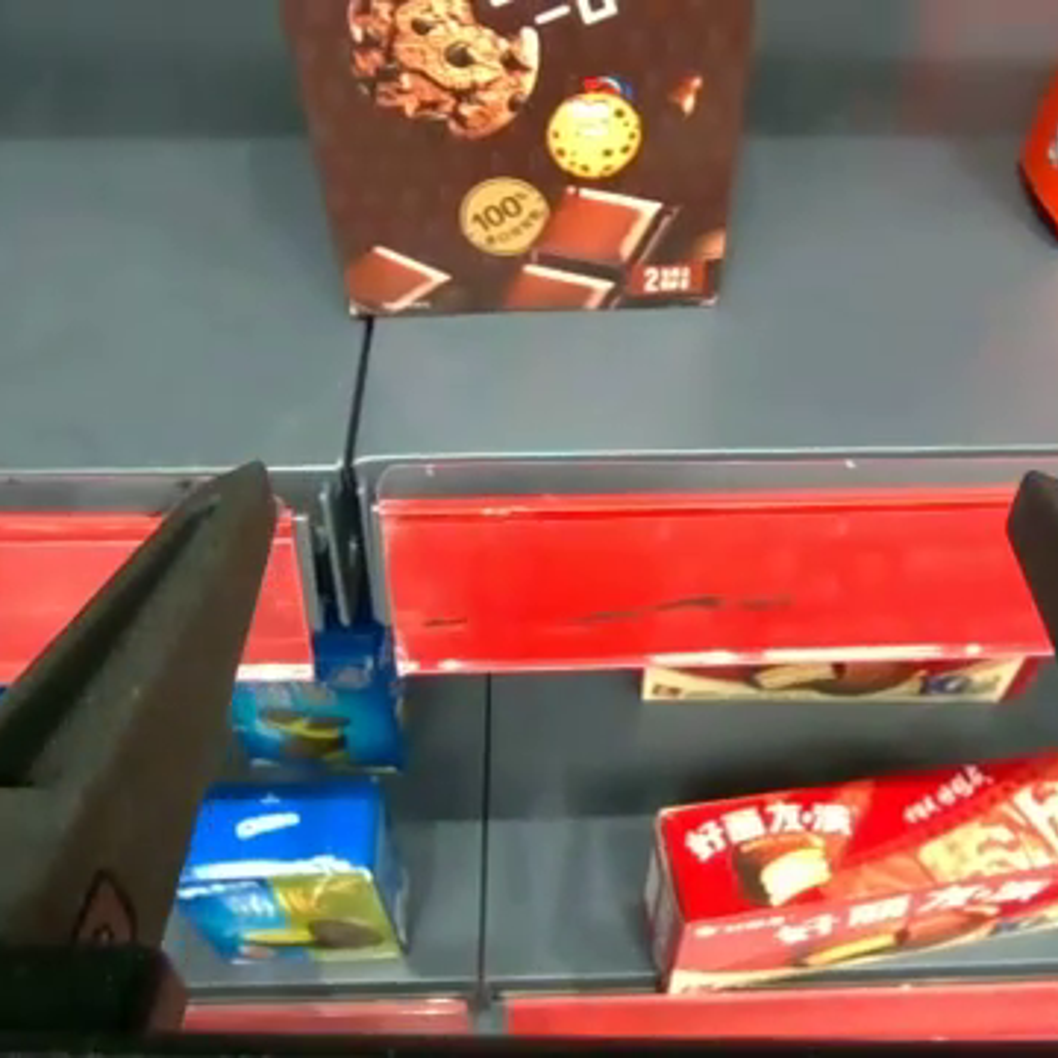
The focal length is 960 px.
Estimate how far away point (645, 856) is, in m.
0.539
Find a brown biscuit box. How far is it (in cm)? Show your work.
Pixel: (521, 119)
Edge pixels: (318, 157), (736, 157)
Span in the image = 736 - 318 = 418 px
Real span ~ 9.1 cm
Distance from the camera = focal length * real span / span in the image = 960 * 9.1 / 418 = 20.9 cm
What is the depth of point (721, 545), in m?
0.214
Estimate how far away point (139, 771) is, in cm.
8.3
